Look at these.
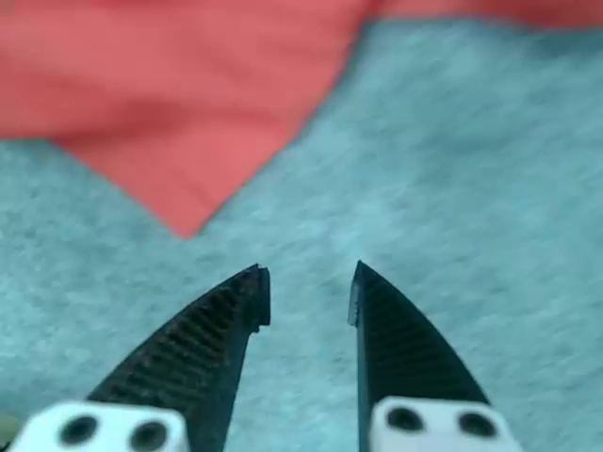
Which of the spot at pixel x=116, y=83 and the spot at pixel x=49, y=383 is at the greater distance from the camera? spot at pixel x=49, y=383
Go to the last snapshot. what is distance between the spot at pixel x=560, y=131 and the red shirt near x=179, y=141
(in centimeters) 13.0
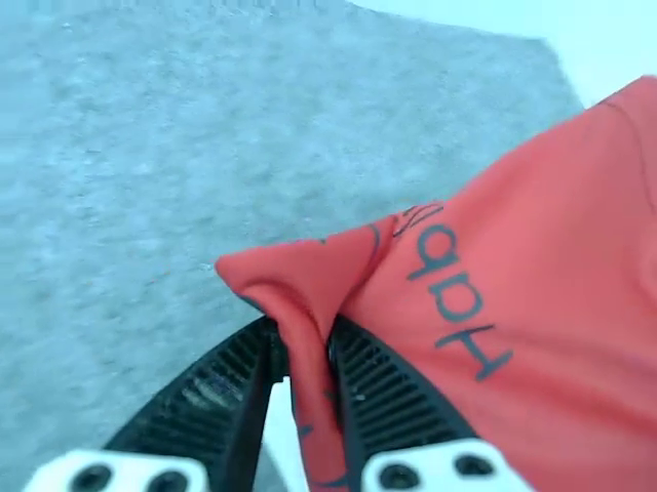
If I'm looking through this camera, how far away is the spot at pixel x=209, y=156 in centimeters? 24.2
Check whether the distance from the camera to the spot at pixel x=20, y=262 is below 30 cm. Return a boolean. true
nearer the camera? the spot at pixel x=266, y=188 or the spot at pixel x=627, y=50 spot at pixel x=266, y=188
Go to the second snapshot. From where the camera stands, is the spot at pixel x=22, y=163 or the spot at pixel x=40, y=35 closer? spot at pixel x=22, y=163
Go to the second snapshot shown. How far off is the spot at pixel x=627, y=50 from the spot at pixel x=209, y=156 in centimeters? 42.5
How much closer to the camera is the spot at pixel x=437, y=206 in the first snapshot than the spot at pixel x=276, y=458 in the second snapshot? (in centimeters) 2.6
